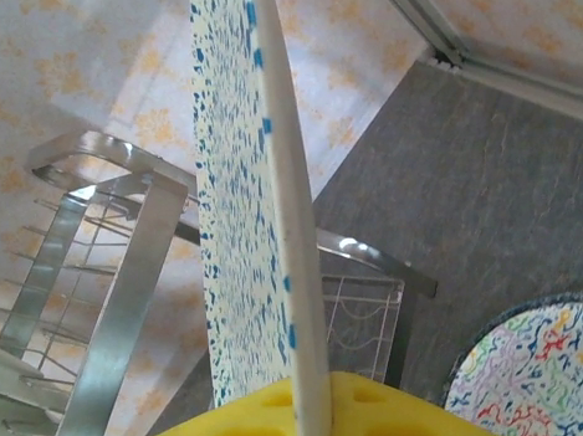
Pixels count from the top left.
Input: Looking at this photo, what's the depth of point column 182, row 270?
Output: It's 76.5 cm away.
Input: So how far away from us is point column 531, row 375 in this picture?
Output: Maybe 44.5 cm.
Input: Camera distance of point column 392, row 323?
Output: I'd estimate 55.5 cm.
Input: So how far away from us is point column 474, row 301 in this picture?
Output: Around 53.3 cm.
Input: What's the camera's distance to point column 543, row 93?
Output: It's roughly 58.7 cm from the lens.
